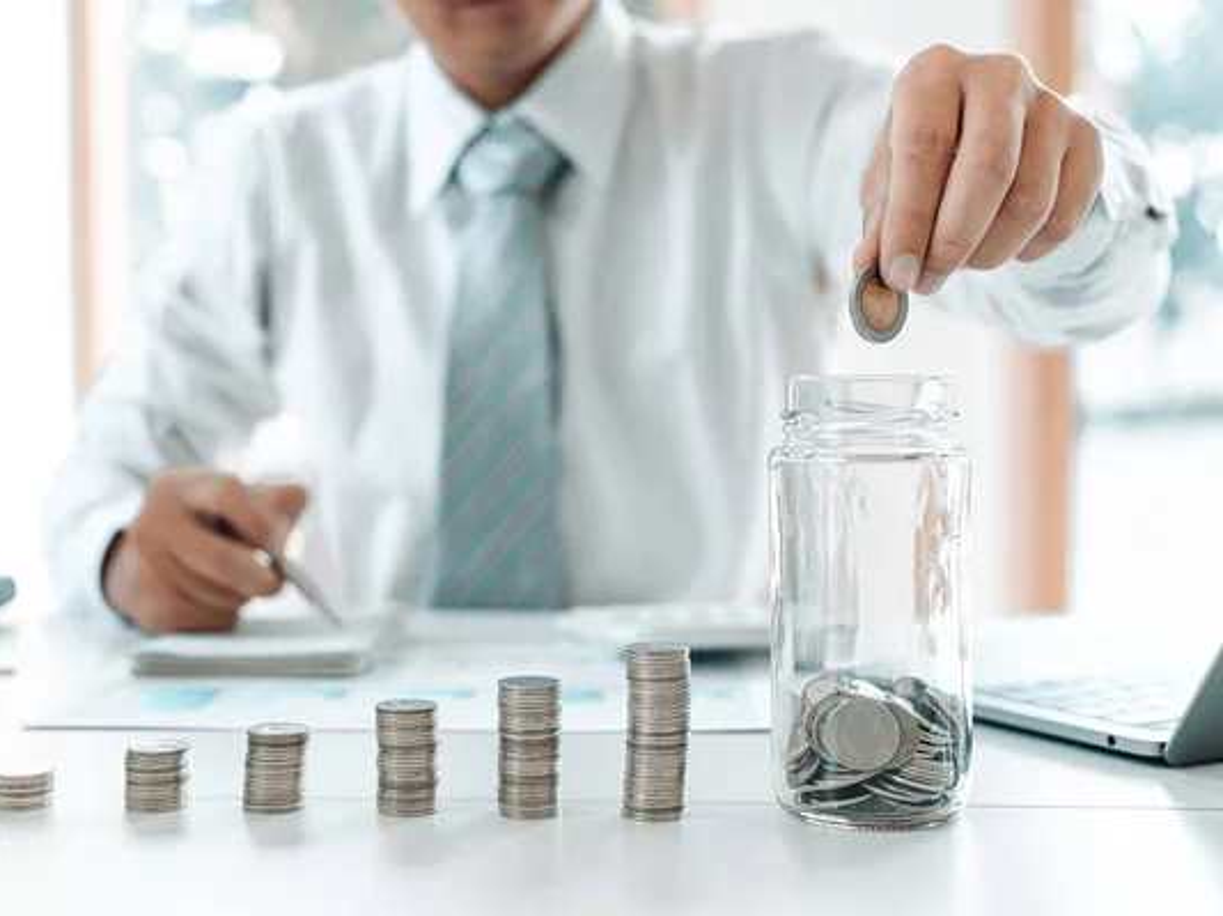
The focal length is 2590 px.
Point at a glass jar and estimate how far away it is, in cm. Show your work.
Pixel: (873, 602)
Edge pixels: (868, 377), (873, 827)
Size in pixels = sqrt((873 - 868)^2 + (827 - 377)^2) = 450 px
True size: about 16.4 cm
Distance = focal length * true size / size in pixels = 2590 * 16.4 / 450 = 94.4 cm
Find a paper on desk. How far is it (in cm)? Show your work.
Pixel: (409, 680)
Edge pixels: (37, 722), (767, 687)
Size in pixels = sqrt((767 - 37)^2 + (722 - 687)^2) = 731 px
True size: about 32.2 cm
Distance = focal length * true size / size in pixels = 2590 * 32.2 / 731 = 114.1 cm
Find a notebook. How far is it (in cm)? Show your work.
Pixel: (274, 648)
Edge pixels: (134, 660), (400, 634)
Size in pixels = sqrt((400 - 134)^2 + (660 - 634)^2) = 267 px
True size: about 12.5 cm
Distance = focal length * true size / size in pixels = 2590 * 12.5 / 267 = 121.3 cm
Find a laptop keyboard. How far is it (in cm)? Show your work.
Pixel: (1109, 699)
Edge pixels: (980, 692), (1187, 703)
Size in pixels = sqrt((1187 - 980)^2 + (703 - 692)^2) = 207 px
True size: about 8.7 cm
Distance = focal length * true size / size in pixels = 2590 * 8.7 / 207 = 108.9 cm
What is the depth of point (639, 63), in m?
1.673
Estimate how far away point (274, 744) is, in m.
0.940
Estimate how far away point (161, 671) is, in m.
1.206
